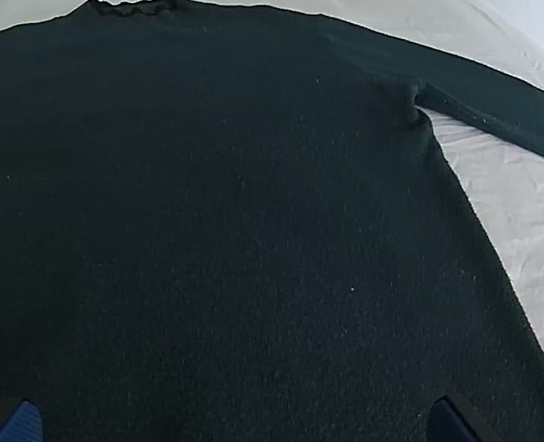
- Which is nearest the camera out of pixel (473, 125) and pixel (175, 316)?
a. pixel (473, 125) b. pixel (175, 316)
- b
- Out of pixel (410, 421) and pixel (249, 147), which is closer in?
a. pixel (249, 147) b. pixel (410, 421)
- b
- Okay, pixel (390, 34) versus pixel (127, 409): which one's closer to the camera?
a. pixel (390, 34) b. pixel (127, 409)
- b
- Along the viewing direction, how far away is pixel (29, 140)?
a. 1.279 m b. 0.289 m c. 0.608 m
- b
